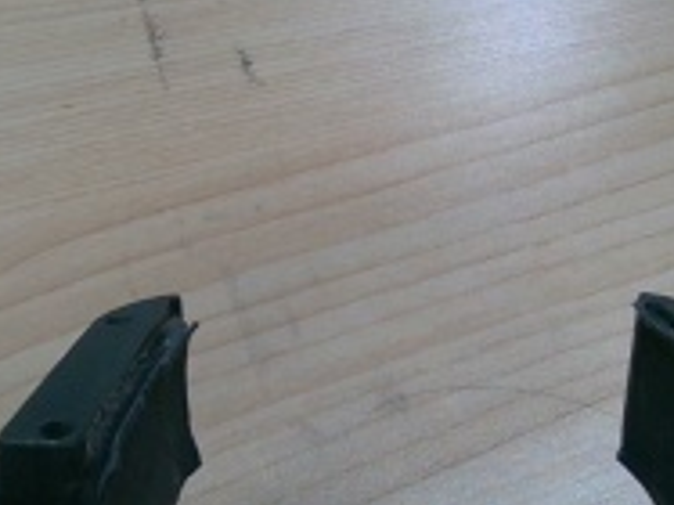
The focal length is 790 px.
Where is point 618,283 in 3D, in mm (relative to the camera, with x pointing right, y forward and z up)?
(57, 158, -6)

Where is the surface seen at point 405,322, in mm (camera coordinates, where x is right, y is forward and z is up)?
(13, 152, -14)

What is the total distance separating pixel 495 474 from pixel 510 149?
0.081 metres

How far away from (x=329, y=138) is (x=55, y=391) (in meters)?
0.120

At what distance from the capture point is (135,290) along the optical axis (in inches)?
6.19

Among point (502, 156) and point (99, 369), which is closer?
point (99, 369)

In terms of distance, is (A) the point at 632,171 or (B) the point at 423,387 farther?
(A) the point at 632,171

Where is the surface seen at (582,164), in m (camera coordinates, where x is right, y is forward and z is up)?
(0.056, 0.180, 0.020)

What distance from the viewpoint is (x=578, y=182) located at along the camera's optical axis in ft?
0.578

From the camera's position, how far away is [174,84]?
0.198 meters

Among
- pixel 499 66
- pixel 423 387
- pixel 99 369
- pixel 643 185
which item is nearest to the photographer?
pixel 99 369

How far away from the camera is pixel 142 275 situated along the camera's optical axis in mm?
159

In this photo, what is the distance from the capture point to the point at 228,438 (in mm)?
136

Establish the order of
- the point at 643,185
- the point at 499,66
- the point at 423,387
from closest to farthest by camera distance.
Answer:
the point at 423,387, the point at 643,185, the point at 499,66

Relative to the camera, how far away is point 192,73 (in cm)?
20.0

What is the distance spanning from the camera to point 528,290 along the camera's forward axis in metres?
0.157

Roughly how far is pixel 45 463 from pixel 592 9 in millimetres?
198

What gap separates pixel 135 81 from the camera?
19.8 cm

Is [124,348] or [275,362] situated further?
[275,362]

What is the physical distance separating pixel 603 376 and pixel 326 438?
53 millimetres

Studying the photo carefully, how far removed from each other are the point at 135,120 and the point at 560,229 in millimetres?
102

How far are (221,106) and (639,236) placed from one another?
10.1 centimetres

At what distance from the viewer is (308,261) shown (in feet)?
0.530
